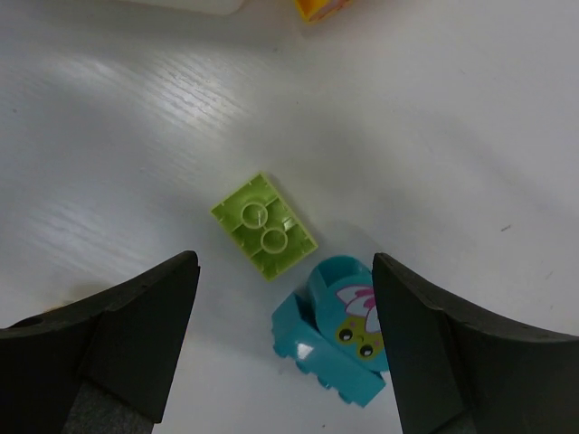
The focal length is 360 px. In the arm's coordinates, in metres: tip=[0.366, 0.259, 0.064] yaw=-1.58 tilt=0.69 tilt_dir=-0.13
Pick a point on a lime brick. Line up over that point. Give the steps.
Lime brick: pixel (264, 225)
Spot straight below the gripper: (280, 243)
Gap right in the picture ≈ -0.008 m
Gap up in the picture ≈ 0.009 m
Picture right, in the arm's axes = (cos(yaw), sin(yaw)) = (cos(-1.58), sin(-1.58)) = (-0.009, -1.000)
Picture up, in the arm's axes = (-sin(yaw), cos(yaw)) = (1.000, -0.009)
Move = gap right × picture right + gap up × picture up = -0.008 × (-0.009, -1.000) + 0.009 × (1.000, -0.009) = (0.009, 0.008) m
New position = tip + move = (0.366, 0.259) + (0.009, 0.008) = (0.375, 0.267) m
Distance to move = √(0.009² + 0.008²) = 0.012 m
Lined up already (within 0.02 m)? 0.012 < 0.02, so yes
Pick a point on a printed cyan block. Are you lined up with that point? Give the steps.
Printed cyan block: pixel (344, 330)
Spot straight below the gripper: (280, 243)
Gap right in the picture ≈ 0.031 m
Gap up in the picture ≈ -0.044 m
Picture right, in the arm's axes = (cos(yaw), sin(yaw)) = (cos(-1.58), sin(-1.58)) = (-0.009, -1.000)
Picture up, in the arm's axes = (-sin(yaw), cos(yaw)) = (1.000, -0.009)
Move = gap right × picture right + gap up × picture up = 0.031 × (-0.009, -1.000) + (-0.044) × (1.000, -0.009) = (-0.044, -0.031) m
New position = tip + move = (0.366, 0.259) + (-0.044, -0.031) = (0.322, 0.228) m
Distance to move = √((-0.044)² + (-0.031)²) = 0.054 m
Lined up (within 0.02 m)? 0.054 ≥ 0.02, so no
